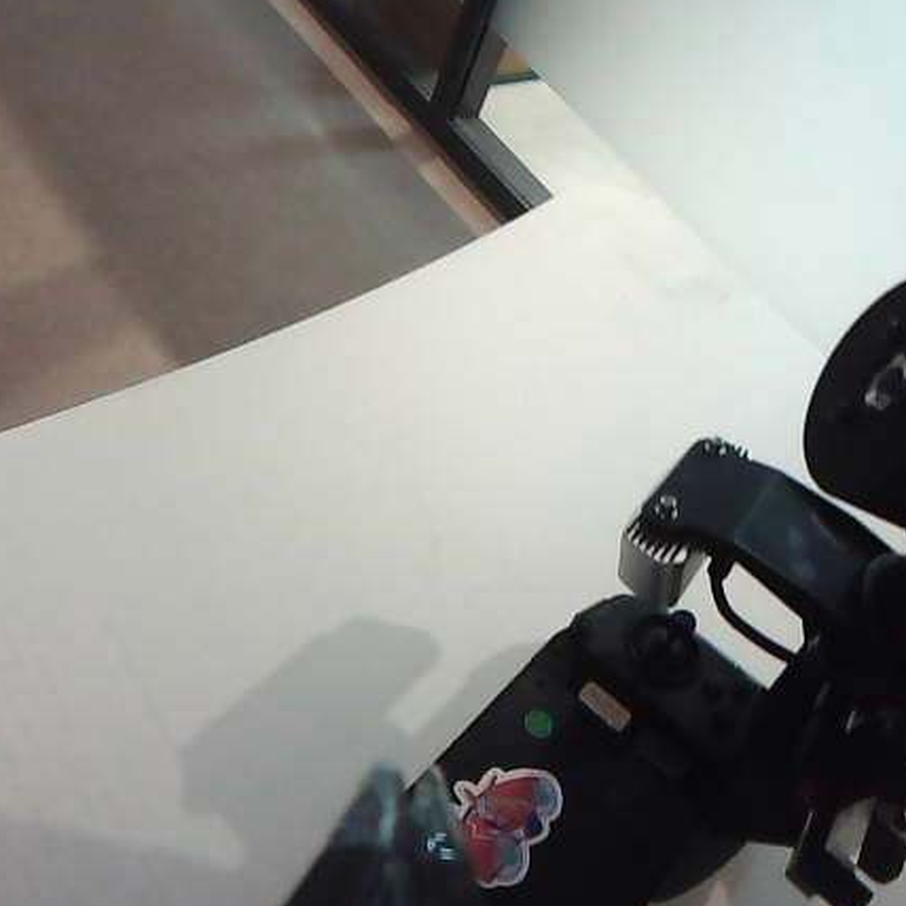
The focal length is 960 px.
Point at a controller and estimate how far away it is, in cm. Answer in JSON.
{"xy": [589, 803], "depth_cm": 33.0}
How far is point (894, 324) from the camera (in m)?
0.253
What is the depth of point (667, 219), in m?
0.633
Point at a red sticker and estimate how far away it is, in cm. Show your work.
Pixel: (506, 820)
Endpoints: (506, 771), (506, 885)
Apparent size = 885 - 771 = 114 px
True size ≈ 3.6 cm
Depth = focal length · true size / apparent size = 960 · 3.6 / 114 = 30.3 cm
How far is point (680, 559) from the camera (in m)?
0.309
